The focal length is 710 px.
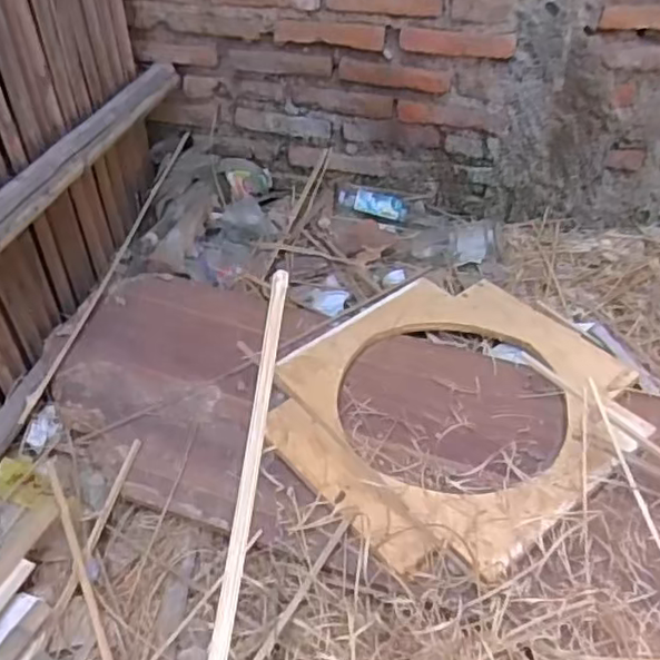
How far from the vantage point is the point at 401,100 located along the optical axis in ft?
4.396

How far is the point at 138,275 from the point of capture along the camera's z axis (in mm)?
1263

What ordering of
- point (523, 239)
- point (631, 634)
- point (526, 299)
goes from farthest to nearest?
point (523, 239) > point (526, 299) > point (631, 634)

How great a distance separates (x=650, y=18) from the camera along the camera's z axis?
1.164 metres

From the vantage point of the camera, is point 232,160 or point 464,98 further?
point 232,160

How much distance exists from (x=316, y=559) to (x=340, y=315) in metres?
0.462

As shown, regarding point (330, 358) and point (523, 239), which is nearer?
point (330, 358)

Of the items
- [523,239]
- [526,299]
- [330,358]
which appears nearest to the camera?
[330,358]

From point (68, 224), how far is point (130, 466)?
459 millimetres

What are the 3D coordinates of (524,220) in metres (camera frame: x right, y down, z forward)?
(0.386, -0.217, 1.415)

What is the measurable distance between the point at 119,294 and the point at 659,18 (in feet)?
3.295

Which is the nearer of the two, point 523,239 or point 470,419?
point 470,419

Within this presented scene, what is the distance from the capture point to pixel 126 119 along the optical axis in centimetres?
120.1

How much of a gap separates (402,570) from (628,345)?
55.6 cm

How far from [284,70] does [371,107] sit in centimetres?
18.5

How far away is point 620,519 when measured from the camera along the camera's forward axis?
876 mm

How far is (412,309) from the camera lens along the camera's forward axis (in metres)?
1.180

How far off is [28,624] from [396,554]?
1.462ft

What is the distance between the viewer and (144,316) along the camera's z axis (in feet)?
3.860

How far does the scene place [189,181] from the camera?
1411 millimetres

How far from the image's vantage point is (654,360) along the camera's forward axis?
111.8 cm

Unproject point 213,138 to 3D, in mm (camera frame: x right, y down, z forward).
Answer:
(-245, -401, 1469)

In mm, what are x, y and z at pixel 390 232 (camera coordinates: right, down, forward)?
(121, -199, 1434)
